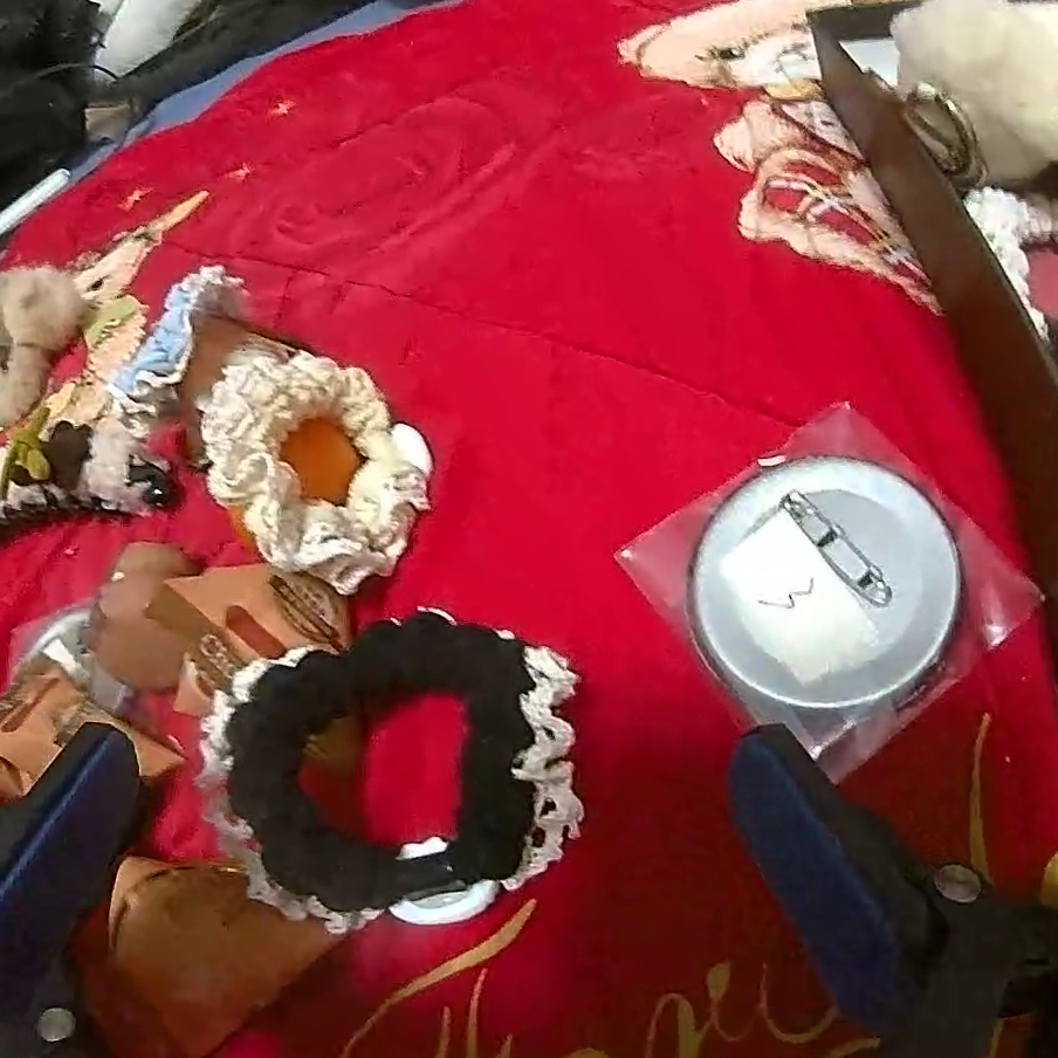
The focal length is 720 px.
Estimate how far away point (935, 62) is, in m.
0.114
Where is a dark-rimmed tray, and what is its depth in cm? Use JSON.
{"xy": [1019, 384], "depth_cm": 10.2}
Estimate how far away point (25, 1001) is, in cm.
6.2
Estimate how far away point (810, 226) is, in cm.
17.1
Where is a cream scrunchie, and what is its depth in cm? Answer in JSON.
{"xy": [317, 460], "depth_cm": 17.1}
